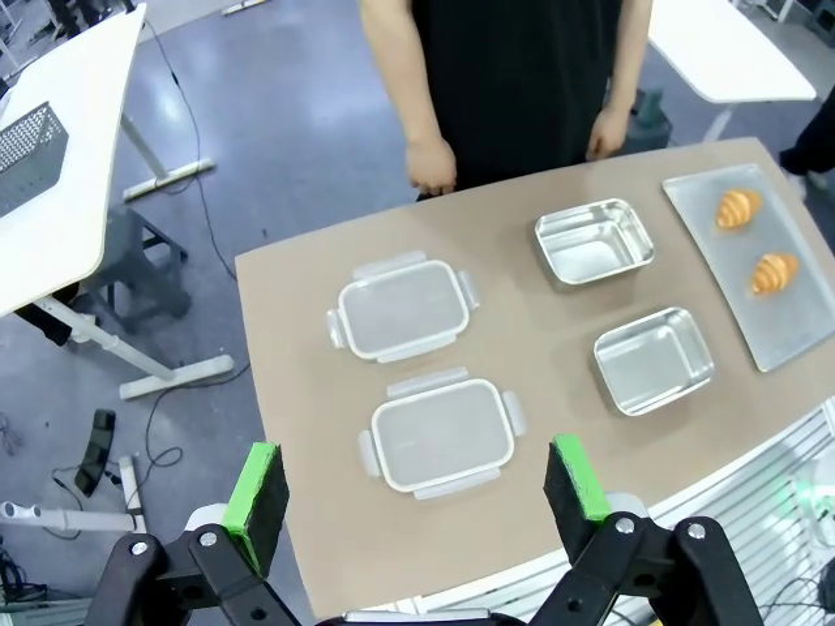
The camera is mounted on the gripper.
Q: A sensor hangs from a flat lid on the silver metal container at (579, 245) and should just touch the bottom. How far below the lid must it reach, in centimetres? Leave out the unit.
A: 5
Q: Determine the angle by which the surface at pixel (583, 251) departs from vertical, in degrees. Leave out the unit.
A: 88
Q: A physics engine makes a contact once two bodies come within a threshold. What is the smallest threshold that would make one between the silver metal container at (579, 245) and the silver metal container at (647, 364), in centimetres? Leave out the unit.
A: 9
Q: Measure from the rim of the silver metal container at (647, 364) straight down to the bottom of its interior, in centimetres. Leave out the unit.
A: 5
